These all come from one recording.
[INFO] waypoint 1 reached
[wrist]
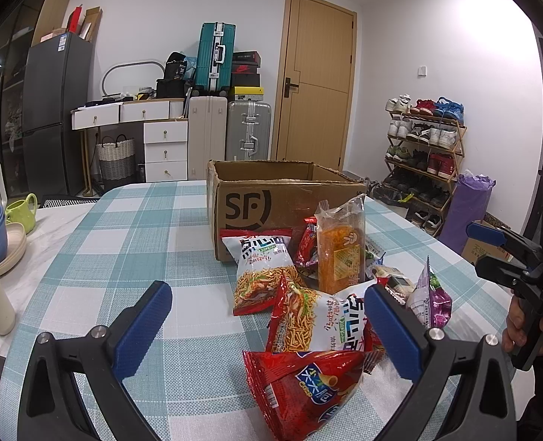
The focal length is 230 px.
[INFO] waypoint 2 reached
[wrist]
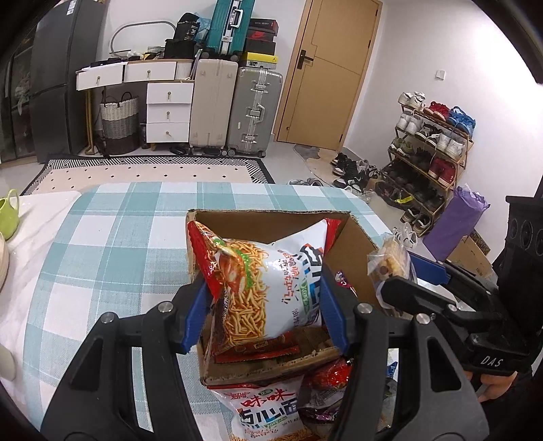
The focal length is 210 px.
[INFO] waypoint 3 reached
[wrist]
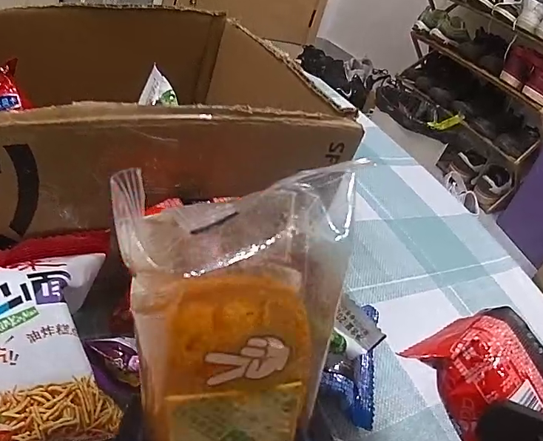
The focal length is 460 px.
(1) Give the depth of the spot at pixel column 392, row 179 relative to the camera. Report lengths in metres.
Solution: 0.499
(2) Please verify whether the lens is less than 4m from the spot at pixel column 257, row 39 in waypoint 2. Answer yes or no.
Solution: yes
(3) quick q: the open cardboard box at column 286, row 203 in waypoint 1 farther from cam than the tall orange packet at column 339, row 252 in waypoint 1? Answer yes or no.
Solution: yes
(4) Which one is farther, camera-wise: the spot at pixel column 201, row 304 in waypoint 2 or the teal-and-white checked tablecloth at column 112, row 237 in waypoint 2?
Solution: teal-and-white checked tablecloth at column 112, row 237 in waypoint 2
